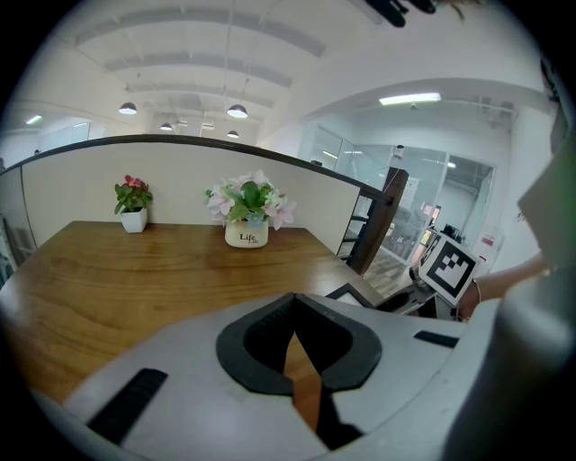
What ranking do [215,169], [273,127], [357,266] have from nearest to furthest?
[215,169]
[357,266]
[273,127]

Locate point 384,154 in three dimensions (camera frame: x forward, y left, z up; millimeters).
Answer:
(2613, -2216, 1784)

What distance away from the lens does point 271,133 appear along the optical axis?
3.666 meters

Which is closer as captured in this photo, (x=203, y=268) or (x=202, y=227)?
(x=203, y=268)

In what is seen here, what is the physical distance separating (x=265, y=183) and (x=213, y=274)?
24.1 centimetres

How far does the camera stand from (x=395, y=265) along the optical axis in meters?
2.109

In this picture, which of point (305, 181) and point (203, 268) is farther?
point (305, 181)

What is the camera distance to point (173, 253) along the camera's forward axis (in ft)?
0.839

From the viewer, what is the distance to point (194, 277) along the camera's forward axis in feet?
0.730

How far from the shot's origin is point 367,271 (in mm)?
1737

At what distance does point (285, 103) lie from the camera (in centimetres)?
283.1

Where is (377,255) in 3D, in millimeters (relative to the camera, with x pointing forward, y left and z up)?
(2329, -1650, -503)

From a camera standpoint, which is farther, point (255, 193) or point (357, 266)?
point (357, 266)

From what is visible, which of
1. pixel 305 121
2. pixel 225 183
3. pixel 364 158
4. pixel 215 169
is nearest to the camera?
pixel 225 183

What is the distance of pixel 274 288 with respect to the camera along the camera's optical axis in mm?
258

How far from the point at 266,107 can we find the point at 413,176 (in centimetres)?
473.0

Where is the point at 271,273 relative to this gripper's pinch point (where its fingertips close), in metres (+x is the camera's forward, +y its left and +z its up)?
(0.186, 0.054, -0.047)

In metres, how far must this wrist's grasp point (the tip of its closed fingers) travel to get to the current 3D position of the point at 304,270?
0.229

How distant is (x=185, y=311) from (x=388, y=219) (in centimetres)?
139.0

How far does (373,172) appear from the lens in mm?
2896

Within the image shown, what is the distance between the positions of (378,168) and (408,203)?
1.130 m

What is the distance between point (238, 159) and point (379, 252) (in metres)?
2.944

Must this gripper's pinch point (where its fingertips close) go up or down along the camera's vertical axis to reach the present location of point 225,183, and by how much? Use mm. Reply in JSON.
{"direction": "up", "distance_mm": 165}

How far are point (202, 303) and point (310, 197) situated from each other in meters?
0.504

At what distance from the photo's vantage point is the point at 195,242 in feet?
1.044

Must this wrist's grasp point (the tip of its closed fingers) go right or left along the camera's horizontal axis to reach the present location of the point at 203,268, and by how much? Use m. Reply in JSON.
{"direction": "left", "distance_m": 0.192}

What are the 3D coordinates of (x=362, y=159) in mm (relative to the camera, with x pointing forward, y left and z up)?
(3158, -1888, 1859)
